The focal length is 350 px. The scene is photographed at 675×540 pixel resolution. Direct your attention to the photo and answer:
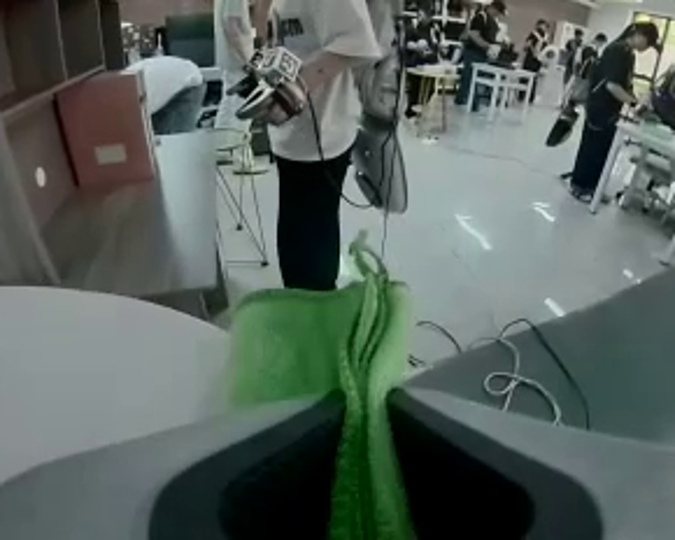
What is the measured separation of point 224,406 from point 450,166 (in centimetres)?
304.0

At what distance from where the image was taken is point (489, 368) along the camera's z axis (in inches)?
41.23

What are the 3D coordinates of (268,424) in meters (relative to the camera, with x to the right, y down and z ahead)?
(-0.018, 0.040, 0.087)

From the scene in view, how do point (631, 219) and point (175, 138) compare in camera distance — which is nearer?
point (175, 138)

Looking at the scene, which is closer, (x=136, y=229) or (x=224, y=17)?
(x=136, y=229)

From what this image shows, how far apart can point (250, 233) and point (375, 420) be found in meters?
1.951

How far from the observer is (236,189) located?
2342 millimetres

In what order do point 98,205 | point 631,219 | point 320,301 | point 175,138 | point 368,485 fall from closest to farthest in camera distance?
point 368,485, point 320,301, point 98,205, point 175,138, point 631,219

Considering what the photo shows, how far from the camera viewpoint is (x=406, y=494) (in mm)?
98

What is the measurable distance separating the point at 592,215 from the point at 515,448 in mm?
2912

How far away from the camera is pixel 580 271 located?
1763mm

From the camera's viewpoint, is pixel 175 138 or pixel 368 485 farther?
pixel 175 138

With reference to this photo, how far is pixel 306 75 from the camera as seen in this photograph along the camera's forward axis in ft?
2.513

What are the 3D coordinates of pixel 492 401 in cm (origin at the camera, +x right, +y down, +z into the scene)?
(44.4, 39.6, 95.9)

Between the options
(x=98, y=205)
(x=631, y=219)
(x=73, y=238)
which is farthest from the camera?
(x=631, y=219)

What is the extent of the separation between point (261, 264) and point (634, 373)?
167.0cm

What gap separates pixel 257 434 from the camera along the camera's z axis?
0.083 m

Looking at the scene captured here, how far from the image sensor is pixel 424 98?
3569mm

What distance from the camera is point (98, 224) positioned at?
2.572ft

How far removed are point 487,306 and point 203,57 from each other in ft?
9.222

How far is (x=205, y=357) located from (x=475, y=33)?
4578 millimetres

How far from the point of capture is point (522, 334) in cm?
115.5

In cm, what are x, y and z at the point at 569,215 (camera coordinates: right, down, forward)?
(169.6, -36.5, 223.9)
